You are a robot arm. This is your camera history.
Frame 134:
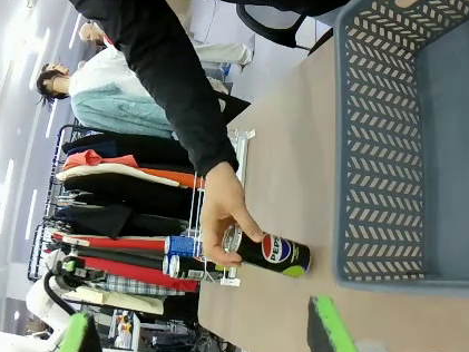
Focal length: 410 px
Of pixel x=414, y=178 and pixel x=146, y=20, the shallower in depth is pixel x=414, y=178.
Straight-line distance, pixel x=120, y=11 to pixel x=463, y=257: 24.1 inches.
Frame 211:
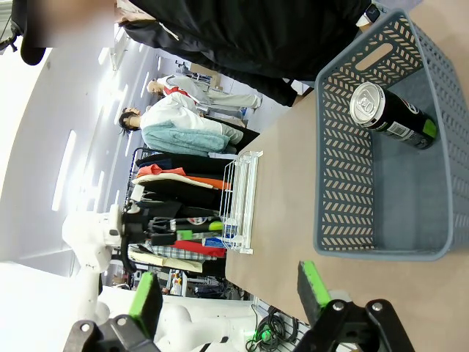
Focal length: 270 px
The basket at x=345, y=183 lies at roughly 16.4 inches from the camera.
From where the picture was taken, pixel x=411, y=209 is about 14.5 inches away.
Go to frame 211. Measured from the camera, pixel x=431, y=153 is 13.3 inches away.
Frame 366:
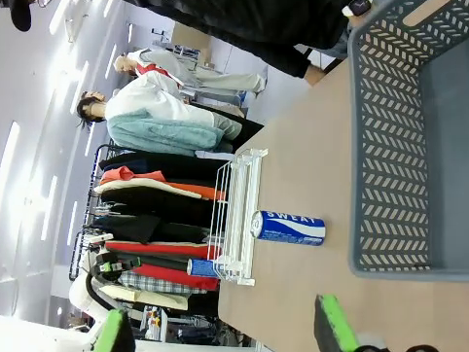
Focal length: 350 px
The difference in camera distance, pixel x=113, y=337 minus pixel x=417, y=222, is -12.4 inches.
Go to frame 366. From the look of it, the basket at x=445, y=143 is 18.3 inches from the camera.
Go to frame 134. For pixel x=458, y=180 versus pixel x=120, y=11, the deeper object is pixel x=120, y=11.
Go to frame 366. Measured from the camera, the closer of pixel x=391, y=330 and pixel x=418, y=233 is pixel x=418, y=233.
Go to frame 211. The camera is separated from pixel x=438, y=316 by 10.6 inches.
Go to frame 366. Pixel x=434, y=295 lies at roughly 16.8 inches from the camera.
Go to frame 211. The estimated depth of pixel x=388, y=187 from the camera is 16.8 inches.
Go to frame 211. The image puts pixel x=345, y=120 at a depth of 17.3 inches.
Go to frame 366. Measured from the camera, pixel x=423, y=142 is 18.5 inches away.
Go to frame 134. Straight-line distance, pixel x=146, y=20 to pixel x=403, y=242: 20.1 inches.
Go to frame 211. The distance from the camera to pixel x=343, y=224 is 16.0 inches.
